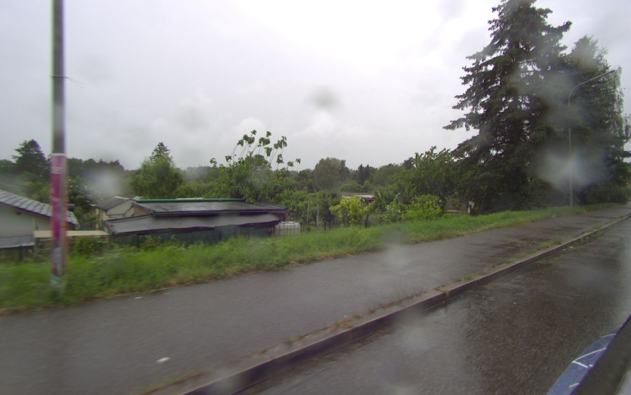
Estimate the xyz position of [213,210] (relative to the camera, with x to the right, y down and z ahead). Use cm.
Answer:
(-371, 43, 1240)

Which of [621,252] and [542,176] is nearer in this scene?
[621,252]

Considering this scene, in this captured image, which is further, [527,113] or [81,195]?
[81,195]

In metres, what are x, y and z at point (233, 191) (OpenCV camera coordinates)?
(-4.14, -0.30, 17.17)

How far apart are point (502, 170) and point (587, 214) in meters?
5.31

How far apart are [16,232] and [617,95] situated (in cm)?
4359

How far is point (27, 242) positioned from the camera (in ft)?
28.1

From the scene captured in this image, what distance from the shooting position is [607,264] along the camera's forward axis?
7.34 m

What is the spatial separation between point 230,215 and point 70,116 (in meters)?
8.79

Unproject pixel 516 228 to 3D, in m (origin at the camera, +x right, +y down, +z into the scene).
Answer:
(7.09, 1.05, 12.34)

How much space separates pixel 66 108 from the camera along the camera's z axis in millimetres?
4127

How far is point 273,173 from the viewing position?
17.2 m

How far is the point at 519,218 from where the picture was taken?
573 inches

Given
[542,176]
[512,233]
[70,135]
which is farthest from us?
[542,176]

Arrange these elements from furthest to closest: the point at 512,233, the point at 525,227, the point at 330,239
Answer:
the point at 525,227 → the point at 512,233 → the point at 330,239

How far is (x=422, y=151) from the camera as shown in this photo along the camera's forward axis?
36.0m

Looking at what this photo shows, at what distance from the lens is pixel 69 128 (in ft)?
13.7

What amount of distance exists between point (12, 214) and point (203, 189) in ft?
86.3

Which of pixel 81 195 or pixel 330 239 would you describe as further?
pixel 81 195

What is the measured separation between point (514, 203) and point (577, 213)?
341 centimetres

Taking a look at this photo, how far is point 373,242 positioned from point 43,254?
818cm

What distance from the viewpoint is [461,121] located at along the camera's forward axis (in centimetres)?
2265

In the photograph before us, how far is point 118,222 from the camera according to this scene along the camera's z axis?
35.0 ft
